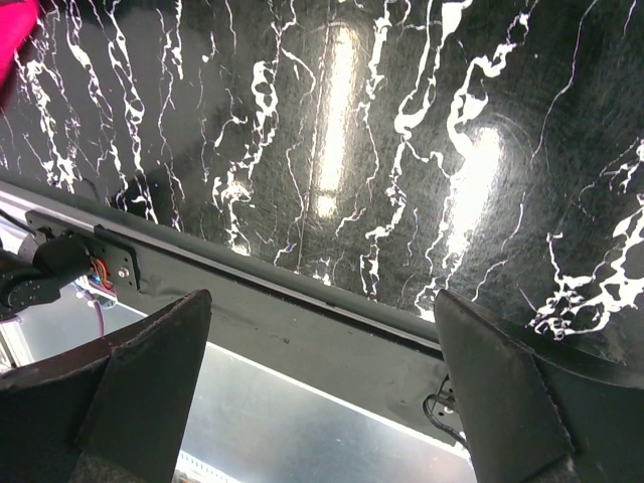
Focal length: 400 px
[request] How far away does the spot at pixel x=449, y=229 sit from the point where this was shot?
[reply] The z-distance from the camera to the spot at pixel x=449, y=229 is 33.5 cm.
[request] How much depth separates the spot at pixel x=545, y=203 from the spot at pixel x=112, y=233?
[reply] The front-to-back separation from the spot at pixel x=545, y=203 back to the spot at pixel x=112, y=233 is 22.7 cm.
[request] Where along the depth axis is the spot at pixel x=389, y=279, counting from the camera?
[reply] From the viewpoint of this photo, the spot at pixel x=389, y=279 is 38.2 cm away.
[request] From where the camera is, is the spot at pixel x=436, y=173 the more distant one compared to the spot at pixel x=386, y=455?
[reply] No
